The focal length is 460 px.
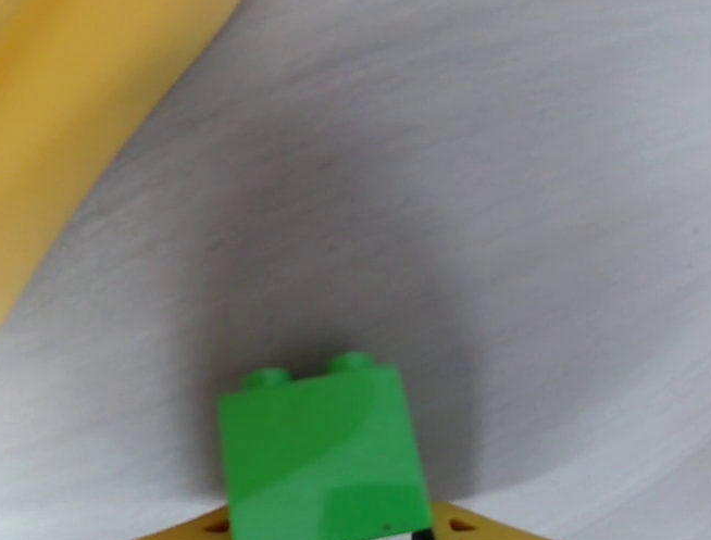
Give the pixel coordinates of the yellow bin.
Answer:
[37,125]

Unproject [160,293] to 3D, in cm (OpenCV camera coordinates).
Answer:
(-3.9, 0.4, 8.5)

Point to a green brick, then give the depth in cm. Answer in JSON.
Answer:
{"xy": [322, 462], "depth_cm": 6.8}

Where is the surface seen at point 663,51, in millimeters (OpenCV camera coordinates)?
(77, -56, 82)

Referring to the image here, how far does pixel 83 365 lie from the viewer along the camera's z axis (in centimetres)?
8.7

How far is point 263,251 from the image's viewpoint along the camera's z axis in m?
0.09

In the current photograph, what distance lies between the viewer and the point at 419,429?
9.2 centimetres

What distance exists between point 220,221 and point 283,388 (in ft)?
0.11

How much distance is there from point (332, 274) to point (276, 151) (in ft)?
0.08

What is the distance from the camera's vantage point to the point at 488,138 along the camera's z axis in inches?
3.31

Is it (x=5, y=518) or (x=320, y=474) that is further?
(x=5, y=518)

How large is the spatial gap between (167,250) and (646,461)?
12.9cm

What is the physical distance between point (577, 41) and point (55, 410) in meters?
0.15

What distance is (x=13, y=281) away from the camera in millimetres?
76

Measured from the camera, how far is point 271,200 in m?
0.08

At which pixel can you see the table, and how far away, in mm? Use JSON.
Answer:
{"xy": [569, 180], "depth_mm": 86}

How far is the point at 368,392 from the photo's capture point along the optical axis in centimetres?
7.3

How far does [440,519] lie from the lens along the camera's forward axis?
77 mm

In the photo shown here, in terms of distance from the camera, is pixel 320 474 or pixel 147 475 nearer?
pixel 320 474
